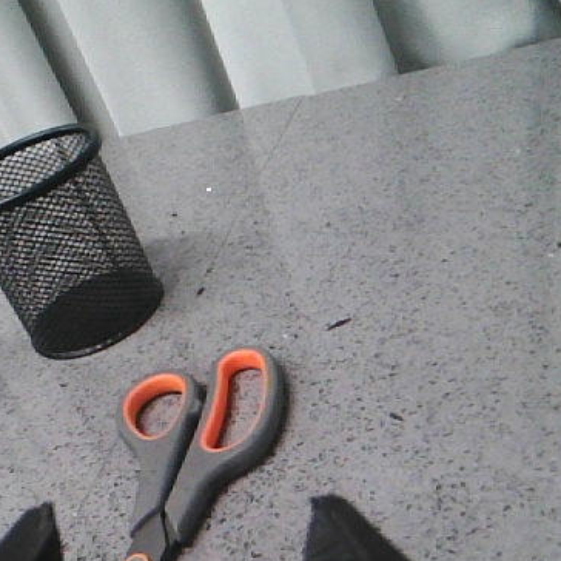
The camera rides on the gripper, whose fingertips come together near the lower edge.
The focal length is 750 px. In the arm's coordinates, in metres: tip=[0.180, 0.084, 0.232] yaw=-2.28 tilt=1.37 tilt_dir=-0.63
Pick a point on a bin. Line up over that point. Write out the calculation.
Bin: pixel (56, 247)
Where the gripper would land: below the picture
Offset right in the picture ~ -0.086 m
Offset up in the picture ~ 0.273 m
Picture right, in the arm's axes = (cos(yaw), sin(yaw)) = (cos(-2.28), sin(-2.28)) = (-0.651, -0.759)
Picture up, in the arm's axes = (-sin(yaw), cos(yaw)) = (0.759, -0.651)
Move = offset right * picture right + offset up * picture up = -0.086 * (-0.651, -0.759) + 0.273 * (0.759, -0.651) = (0.263, -0.112) m
New position = tip + move = (0.180, 0.084) + (0.263, -0.112) = (0.443, -0.028) m
Length of the move = sqrt(0.263**2 + (-0.112)**2) = 0.286 m
Lined up already (within 0.02 m)? 0.286 >= 0.02, so no
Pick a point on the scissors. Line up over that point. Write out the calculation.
Scissors: pixel (198, 432)
Where the gripper would land: below the picture
Offset right in the picture ~ -0.035 m
Offset up in the picture ~ 0.164 m
Picture right, in the arm's axes = (cos(yaw), sin(yaw)) = (cos(-2.28), sin(-2.28)) = (-0.651, -0.759)
Picture up, in the arm's axes = (-sin(yaw), cos(yaw)) = (0.759, -0.651)
Move = offset right * picture right + offset up * picture up = -0.035 * (-0.651, -0.759) + 0.164 * (0.759, -0.651) = (0.147, -0.080) m
New position = tip + move = (0.180, 0.084) + (0.147, -0.080) = (0.327, 0.004) m
Length of the move = sqrt(0.147**2 + (-0.080)**2) = 0.167 m
Lined up already (within 0.02 m)? 0.167 >= 0.02, so no
